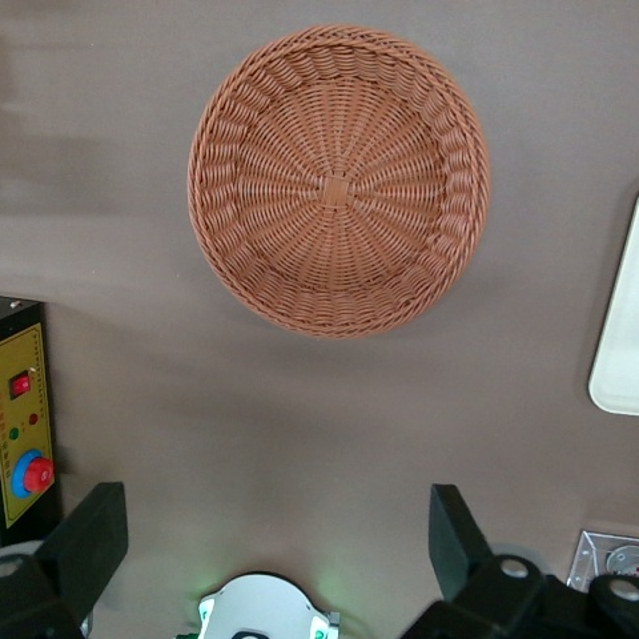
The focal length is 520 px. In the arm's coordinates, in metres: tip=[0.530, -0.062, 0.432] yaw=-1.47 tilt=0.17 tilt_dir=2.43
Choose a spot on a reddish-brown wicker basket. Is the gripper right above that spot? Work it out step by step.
Reddish-brown wicker basket: at (338, 185)
Where the gripper would land: (354, 267)
Offset right in the picture ≈ -0.017 m
Offset up in the picture ≈ 0.086 m
Picture right, in the arm's axes = (cos(yaw), sin(yaw)) = (cos(-1.47), sin(-1.47)) = (0.101, -0.995)
Picture up, in the arm's axes = (-sin(yaw), cos(yaw)) = (0.995, 0.101)
Move = offset right · picture right + offset up · picture up = -0.017 · (0.101, -0.995) + 0.086 · (0.995, 0.101) = (0.084, 0.026) m
Goal = tip + move = (0.530, -0.062) + (0.084, 0.026) = (0.614, -0.036) m
Length of the move = √(0.084² + 0.026²) = 0.088 m
Lined up (within 0.02 m)? 0.088 ≥ 0.02, so no
